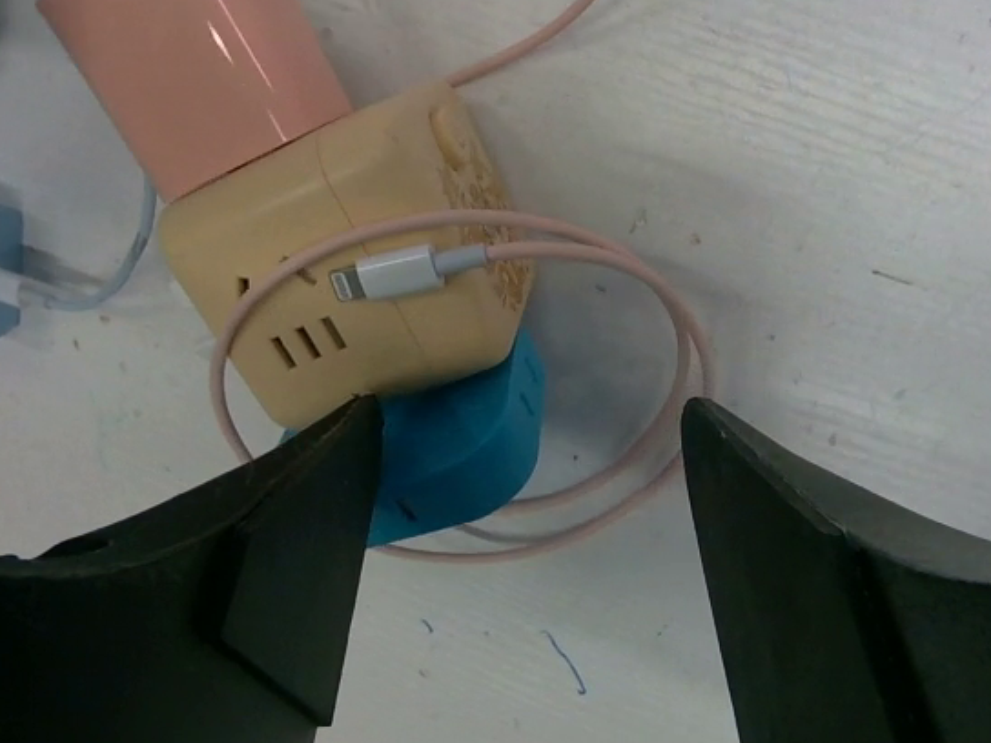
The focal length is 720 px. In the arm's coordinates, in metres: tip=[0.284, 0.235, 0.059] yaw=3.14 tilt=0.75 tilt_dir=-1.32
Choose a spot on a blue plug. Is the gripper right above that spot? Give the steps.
Blue plug: pixel (459, 450)
Going straight down, the gripper lands at: (536, 409)
Offset right in the picture ~ -0.013 m
Offset up in the picture ~ -0.005 m
Picture right, in the arm's axes = (cos(yaw), sin(yaw)) = (cos(3.14), sin(3.14)) = (-1.000, 0.002)
Picture up, in the arm's axes = (-sin(yaw), cos(yaw)) = (-0.002, -1.000)
Move = offset right * picture right + offset up * picture up = -0.013 * (-1.000, 0.002) + (-0.005) * (-0.002, -1.000) = (0.013, 0.005) m
Goal = tip + move = (0.284, 0.235) + (0.013, 0.005) = (0.297, 0.240) m
Distance to move = sqrt(0.013**2 + 0.005**2) = 0.014 m
Lined up (within 0.02 m)? 0.014 < 0.02, so yes
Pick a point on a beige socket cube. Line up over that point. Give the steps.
Beige socket cube: pixel (407, 155)
Going straight down, the gripper lands at: (536, 409)
Offset right in the picture ~ -0.019 m
Offset up in the picture ~ 0.052 m
Picture right, in the arm's axes = (cos(yaw), sin(yaw)) = (cos(3.14), sin(3.14)) = (-1.000, 0.002)
Picture up, in the arm's axes = (-sin(yaw), cos(yaw)) = (-0.002, -1.000)
Move = offset right * picture right + offset up * picture up = -0.019 * (-1.000, 0.002) + 0.052 * (-0.002, -1.000) = (0.019, -0.052) m
Goal = tip + move = (0.284, 0.235) + (0.019, -0.052) = (0.303, 0.183) m
Distance to move = sqrt(0.019**2 + (-0.052)**2) = 0.055 m
Already lined up (within 0.02 m)? 0.055 >= 0.02, so no
